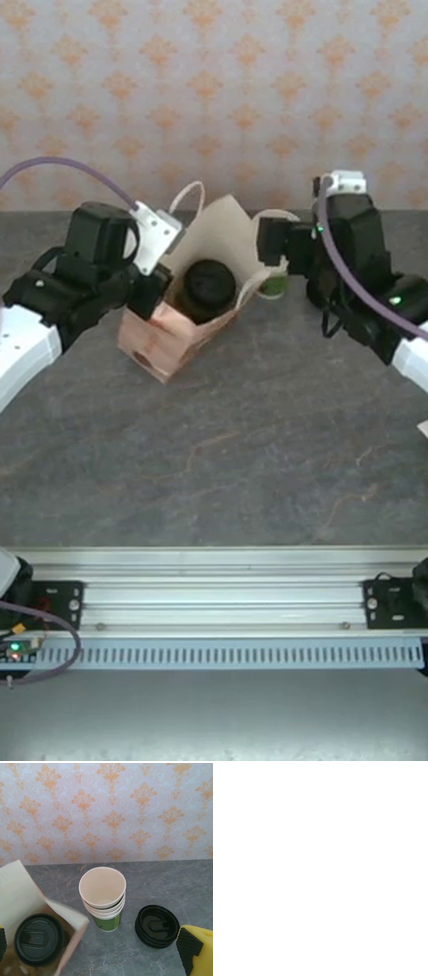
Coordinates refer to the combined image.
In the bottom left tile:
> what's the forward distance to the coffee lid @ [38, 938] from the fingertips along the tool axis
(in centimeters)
15.1 cm ahead.
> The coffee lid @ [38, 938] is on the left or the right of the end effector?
Left, that's it.
